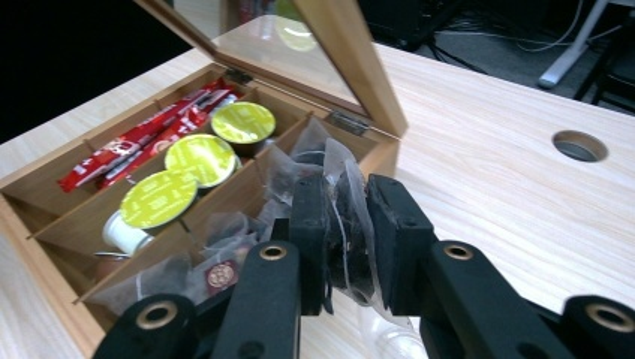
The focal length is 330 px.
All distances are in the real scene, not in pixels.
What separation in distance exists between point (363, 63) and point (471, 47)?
186.8 centimetres

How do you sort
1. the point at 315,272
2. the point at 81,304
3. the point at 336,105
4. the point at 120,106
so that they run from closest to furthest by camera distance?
the point at 315,272, the point at 81,304, the point at 336,105, the point at 120,106

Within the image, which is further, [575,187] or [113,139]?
[575,187]

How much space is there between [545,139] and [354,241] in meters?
0.360

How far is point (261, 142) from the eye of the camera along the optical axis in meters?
0.275

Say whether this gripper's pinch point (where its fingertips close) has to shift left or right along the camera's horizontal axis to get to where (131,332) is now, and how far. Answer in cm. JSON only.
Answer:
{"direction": "left", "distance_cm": 4.0}

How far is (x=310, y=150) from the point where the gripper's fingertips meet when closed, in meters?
0.148

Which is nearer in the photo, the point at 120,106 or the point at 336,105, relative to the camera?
the point at 336,105

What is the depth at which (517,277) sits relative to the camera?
0.815 ft

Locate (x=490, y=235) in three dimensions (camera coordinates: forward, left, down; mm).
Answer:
(275, -147, 48)

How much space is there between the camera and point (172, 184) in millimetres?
226

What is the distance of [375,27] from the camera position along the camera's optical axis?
1708 mm

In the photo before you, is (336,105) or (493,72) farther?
(493,72)

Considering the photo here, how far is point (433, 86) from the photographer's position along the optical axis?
42.9 cm

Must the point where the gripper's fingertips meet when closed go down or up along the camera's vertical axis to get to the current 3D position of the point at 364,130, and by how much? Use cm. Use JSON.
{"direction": "up", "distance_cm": 4.5}

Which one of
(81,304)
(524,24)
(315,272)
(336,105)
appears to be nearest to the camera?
(315,272)

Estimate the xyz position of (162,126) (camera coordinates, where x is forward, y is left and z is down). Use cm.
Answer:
(28.0, 13.3, -4.6)

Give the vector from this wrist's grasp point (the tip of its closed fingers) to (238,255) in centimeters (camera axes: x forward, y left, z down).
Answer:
(10.4, 6.1, 4.4)

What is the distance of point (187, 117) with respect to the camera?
28.4 cm

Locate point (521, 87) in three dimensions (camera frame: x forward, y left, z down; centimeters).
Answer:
(41.6, -26.4, -11.8)

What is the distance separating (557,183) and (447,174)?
0.102 metres

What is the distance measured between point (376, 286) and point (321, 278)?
0.70 inches

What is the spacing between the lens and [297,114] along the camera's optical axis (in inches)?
11.60

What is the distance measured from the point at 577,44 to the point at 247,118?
193.2 cm

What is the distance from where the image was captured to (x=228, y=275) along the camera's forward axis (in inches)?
7.88

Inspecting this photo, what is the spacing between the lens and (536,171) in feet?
1.047

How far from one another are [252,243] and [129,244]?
9.1 centimetres
